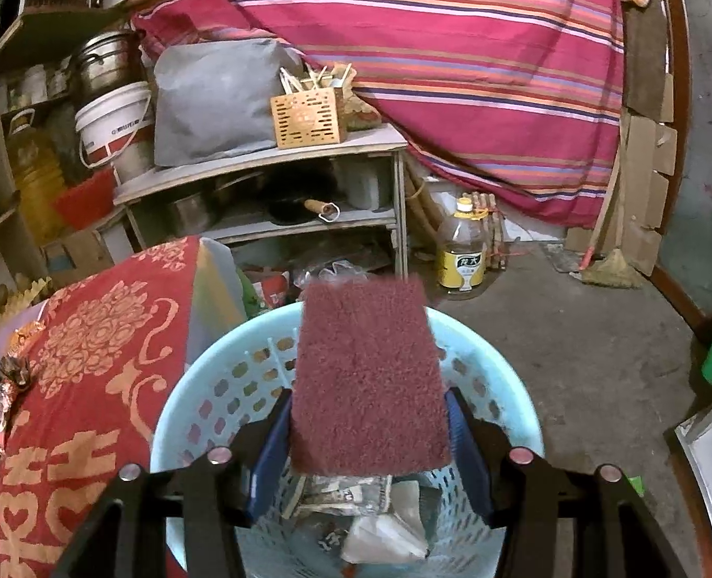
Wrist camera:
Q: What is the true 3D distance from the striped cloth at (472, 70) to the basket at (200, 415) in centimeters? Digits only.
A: 109.5
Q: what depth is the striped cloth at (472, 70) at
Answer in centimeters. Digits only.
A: 79.8
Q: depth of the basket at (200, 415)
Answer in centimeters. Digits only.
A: 20.8
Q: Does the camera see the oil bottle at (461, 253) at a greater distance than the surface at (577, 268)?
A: No
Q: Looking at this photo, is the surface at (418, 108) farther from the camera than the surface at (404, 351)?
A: Yes
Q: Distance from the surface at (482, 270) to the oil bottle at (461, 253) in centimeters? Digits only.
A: 10.7
